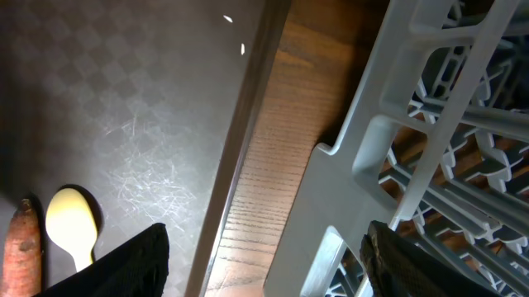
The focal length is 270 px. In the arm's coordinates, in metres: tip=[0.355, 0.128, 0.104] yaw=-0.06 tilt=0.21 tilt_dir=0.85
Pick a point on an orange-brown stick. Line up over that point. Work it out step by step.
Orange-brown stick: at (22, 261)
Spot straight below the gripper: (243, 154)
Offset right in the image ≈ -0.159 m
Offset up in the image ≈ -0.071 m
Image right, in the arm's axes = (cos(yaw), sin(yaw)) = (cos(-0.06), sin(-0.06)) = (0.998, -0.060)
Image up, in the arm's axes = (-sin(yaw), cos(yaw)) = (0.060, 0.998)
Move = offset right × image right + offset up × image up = -0.159 × (0.998, -0.060) + (-0.071) × (0.060, 0.998) = (-0.163, -0.061) m
Target = tip + move = (0.355, 0.128) + (-0.163, -0.061) = (0.192, 0.067) m
Distance to move = √((-0.163)² + (-0.061)²) = 0.174 m
Lined up before moving (within 0.02 m)? 0.174 ≥ 0.02, so no
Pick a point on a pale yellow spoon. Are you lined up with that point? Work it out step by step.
Pale yellow spoon: at (70, 223)
Spot straight below the gripper: (243, 154)
Offset right in the image ≈ -0.128 m
Offset up in the image ≈ -0.049 m
Image right, in the arm's axes = (cos(yaw), sin(yaw)) = (cos(-0.06), sin(-0.06)) = (0.998, -0.060)
Image up, in the arm's axes = (-sin(yaw), cos(yaw)) = (0.060, 0.998)
Move = offset right × image right + offset up × image up = -0.128 × (0.998, -0.060) + (-0.049) × (0.060, 0.998) = (-0.131, -0.041) m
Target = tip + move = (0.355, 0.128) + (-0.131, -0.041) = (0.224, 0.087) m
Distance to move = √((-0.131)² + (-0.041)²) = 0.137 m
Lined up (within 0.02 m)? 0.137 ≥ 0.02, so no
